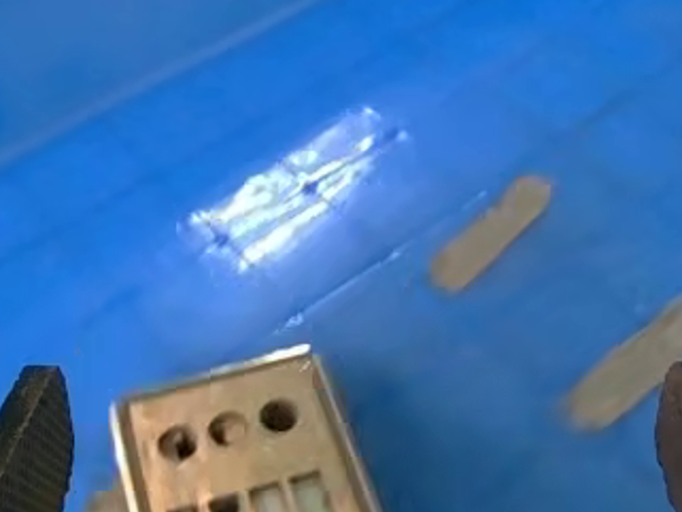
the depth at point (292,47) (meters)? Number only. Answer: 0.314
What's the depth to point (559,115) (meters)? Number only. Answer: 0.294
Work out how far point (147,139) is from the camera's viewpoint. Give it in meters. Number only. Answer: 0.285
What's the distance to point (459,364) from the camera position (meters)? Number only. Answer: 0.233
Depth to point (264,217), please. Give it in meters. Number only. Answer: 0.265
Taking point (98,406) as the closer one, how much farther is point (132,107) (meters)? Number only. Answer: 0.070
how far away is point (132,107) from point (98,406)
Give it in meters. Number only. Answer: 0.110
How much is the distance from point (292,47) to point (459,364) (meters)? Number only. Answer: 0.134
